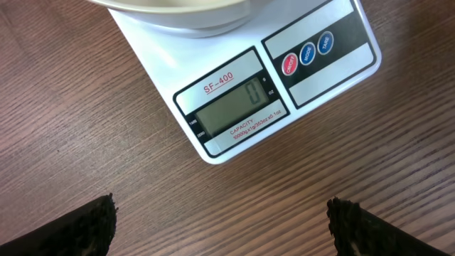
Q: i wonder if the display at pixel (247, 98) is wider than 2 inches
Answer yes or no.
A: no
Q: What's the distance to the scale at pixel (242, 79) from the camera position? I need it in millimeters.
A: 162 millimeters
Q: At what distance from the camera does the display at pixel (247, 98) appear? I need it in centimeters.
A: 16.5 centimeters
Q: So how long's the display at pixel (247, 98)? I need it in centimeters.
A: 5.0 centimeters
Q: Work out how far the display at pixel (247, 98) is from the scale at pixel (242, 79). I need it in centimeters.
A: 1.4 centimeters
